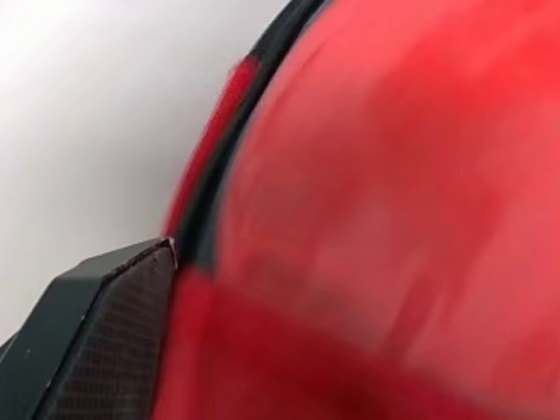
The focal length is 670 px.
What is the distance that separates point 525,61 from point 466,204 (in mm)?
33

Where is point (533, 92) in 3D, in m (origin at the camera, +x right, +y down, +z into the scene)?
(0.046, -0.022, 0.119)

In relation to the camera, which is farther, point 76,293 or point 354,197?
point 354,197

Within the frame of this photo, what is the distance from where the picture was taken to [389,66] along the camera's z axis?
131 millimetres

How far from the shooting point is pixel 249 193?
0.399 ft

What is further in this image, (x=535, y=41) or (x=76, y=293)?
(x=535, y=41)

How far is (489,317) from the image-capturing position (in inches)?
4.03

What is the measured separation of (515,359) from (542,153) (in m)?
0.04

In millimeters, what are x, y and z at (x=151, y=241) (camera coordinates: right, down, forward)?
(-18, 4, 94)

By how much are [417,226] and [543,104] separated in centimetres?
3.3

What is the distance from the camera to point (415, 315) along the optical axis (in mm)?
104

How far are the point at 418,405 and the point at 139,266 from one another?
43 millimetres

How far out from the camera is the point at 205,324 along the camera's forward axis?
4.24 inches

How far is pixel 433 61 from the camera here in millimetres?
129

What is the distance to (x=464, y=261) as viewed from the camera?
4.24 inches

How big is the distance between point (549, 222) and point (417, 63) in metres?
0.04

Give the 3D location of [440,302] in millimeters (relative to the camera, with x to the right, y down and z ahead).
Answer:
(26, 15, 105)

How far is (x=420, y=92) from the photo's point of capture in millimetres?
126

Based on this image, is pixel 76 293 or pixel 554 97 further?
pixel 554 97

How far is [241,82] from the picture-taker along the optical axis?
140mm

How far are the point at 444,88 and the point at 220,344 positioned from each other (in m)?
0.06
